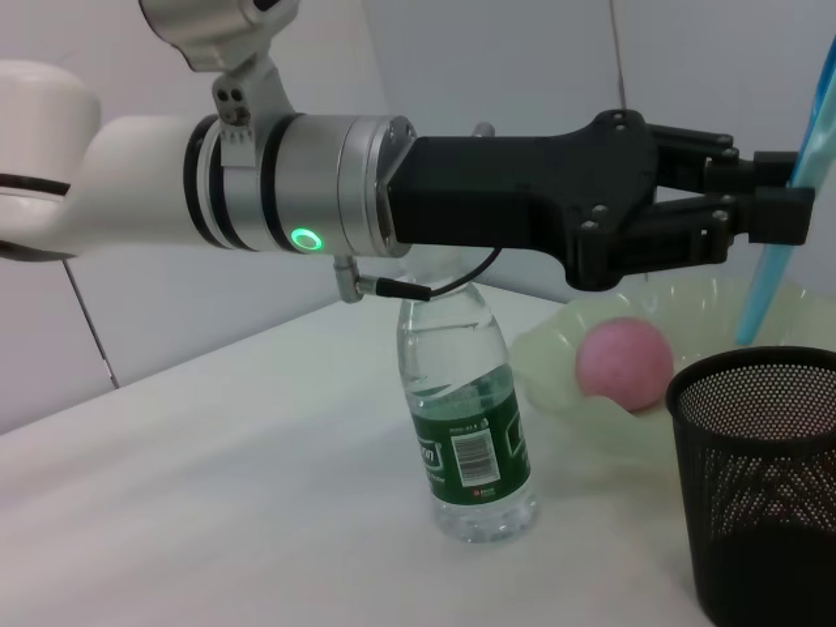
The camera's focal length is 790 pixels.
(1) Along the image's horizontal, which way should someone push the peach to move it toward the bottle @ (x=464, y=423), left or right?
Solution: left
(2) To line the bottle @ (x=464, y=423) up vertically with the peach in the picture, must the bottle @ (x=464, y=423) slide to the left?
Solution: no
